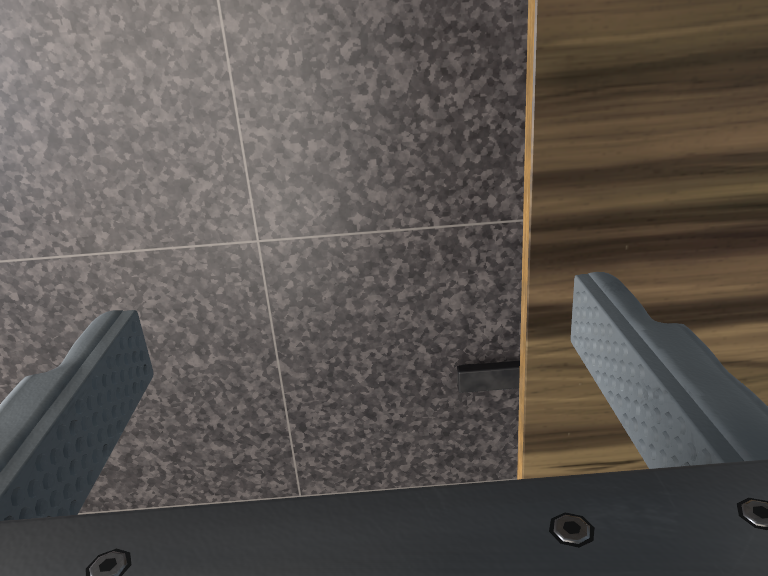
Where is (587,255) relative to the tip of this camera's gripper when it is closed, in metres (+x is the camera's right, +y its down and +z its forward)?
(0.119, -0.028, 0.183)

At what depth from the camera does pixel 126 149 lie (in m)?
1.053

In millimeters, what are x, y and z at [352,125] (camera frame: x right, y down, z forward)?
(-53, -272, 1049)

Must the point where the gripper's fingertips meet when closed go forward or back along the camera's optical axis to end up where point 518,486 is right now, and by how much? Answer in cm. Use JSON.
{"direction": "back", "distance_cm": 8.9}

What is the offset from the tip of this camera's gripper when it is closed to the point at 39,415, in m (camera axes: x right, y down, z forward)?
(-0.058, 0.014, -0.046)

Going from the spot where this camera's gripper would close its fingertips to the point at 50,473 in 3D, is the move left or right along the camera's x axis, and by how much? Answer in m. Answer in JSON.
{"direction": "left", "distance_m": 0.053}

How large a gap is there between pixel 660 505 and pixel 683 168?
299 mm

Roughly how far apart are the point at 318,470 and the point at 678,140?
46.04 inches

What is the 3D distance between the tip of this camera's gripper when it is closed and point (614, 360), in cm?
6.3

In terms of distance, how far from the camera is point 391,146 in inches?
41.96

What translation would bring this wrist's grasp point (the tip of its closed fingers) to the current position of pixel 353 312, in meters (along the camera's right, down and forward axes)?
(-0.052, 0.037, 1.032)

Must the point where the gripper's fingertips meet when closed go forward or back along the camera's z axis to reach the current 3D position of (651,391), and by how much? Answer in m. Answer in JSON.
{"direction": "back", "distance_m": 0.046}

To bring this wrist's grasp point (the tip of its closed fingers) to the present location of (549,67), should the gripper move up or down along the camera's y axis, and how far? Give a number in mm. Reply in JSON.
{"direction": "up", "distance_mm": 117}

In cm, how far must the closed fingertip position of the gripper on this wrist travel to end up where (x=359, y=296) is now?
101.9

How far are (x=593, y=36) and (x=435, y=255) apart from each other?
2.806 feet

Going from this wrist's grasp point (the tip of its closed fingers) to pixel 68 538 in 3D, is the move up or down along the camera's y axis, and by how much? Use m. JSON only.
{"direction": "down", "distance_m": 0.019}

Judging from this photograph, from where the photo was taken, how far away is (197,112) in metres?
1.032

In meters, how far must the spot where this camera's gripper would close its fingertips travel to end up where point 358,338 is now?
1.060

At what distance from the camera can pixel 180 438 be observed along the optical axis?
51.35 inches

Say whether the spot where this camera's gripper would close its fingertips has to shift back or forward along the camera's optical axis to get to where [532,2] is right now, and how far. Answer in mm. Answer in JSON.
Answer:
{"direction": "forward", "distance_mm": 134}
